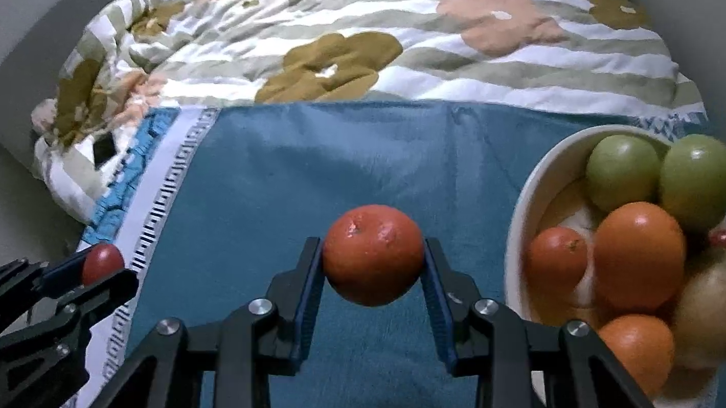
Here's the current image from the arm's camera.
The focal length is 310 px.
which of the white bowl located at column 514, row 227 and the orange located at column 373, row 253 does the camera see from farther away
Answer in a sentence. Of the white bowl located at column 514, row 227 and the orange located at column 373, row 253, the one farther from the camera is the white bowl.
How wide should I open the fingers to get around the orange located at column 373, row 253 in millimetres? Answer in a sentence. For the orange located at column 373, row 253, the width is 34 mm.
